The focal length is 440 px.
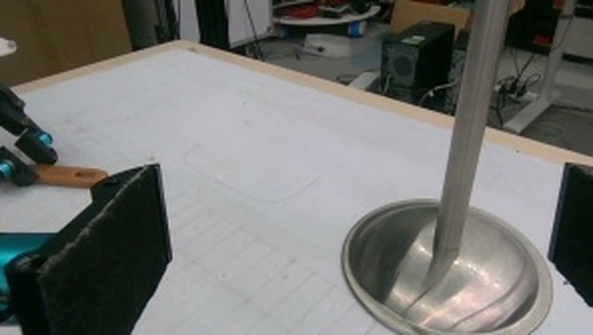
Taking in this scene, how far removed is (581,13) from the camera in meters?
2.11

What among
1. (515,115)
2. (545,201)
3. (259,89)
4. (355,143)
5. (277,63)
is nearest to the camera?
(545,201)

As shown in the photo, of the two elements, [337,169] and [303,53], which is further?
[303,53]

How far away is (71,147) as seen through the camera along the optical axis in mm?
490

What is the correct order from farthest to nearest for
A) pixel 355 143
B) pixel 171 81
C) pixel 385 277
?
pixel 171 81 → pixel 355 143 → pixel 385 277

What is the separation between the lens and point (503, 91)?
2.04 metres

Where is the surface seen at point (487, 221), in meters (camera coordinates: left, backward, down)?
(-0.154, -0.344, 0.044)

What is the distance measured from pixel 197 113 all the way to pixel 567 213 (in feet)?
1.65

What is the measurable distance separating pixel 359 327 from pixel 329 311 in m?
0.02

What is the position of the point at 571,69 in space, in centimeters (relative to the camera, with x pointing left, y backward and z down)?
(-152.1, -233.4, -54.2)

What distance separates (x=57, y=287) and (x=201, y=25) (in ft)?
5.17

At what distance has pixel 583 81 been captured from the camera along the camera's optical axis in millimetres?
2178

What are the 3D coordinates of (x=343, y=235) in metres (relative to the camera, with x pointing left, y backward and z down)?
(-0.038, -0.347, 0.054)

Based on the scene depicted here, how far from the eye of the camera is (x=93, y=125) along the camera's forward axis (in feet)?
1.75

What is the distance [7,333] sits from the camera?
283 mm

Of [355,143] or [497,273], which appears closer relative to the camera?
[497,273]

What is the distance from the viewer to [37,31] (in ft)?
6.08

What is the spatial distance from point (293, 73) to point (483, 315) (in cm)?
48.0

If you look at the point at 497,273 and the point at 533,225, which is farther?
the point at 533,225

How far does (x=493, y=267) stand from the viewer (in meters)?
0.30

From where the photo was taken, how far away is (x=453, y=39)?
184.4 cm

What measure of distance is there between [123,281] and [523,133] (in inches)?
76.51

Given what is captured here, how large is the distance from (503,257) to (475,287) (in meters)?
0.04
